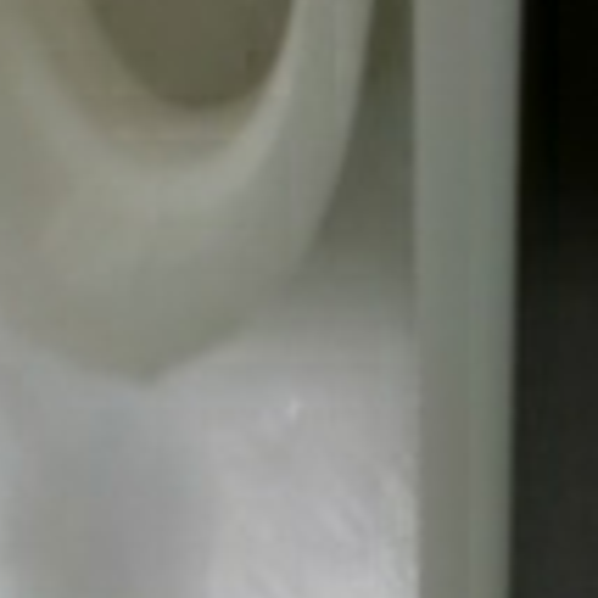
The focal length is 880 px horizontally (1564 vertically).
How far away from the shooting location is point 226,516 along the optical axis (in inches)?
3.64

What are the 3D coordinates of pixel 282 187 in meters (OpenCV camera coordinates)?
(-0.001, -0.006, 0.079)

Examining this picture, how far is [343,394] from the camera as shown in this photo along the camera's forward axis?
8.8cm

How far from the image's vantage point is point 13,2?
0.265 feet

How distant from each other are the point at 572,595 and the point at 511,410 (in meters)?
0.017

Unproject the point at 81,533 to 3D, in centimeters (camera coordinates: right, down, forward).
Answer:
(-2.3, 1.4, 9.5)

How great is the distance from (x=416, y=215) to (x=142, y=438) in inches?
1.24

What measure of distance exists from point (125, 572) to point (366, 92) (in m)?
0.039

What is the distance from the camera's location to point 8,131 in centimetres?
8.1

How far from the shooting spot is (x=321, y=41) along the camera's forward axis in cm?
7.6

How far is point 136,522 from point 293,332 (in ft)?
0.068

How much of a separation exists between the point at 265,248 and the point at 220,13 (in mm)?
13

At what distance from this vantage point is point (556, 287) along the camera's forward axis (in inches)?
3.37

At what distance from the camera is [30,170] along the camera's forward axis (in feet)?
0.266

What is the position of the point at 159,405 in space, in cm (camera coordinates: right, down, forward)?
(-1.4, 0.6, 9.1)

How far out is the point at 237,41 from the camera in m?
0.083

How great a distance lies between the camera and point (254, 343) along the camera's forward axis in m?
0.089

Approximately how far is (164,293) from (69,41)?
0.050 ft
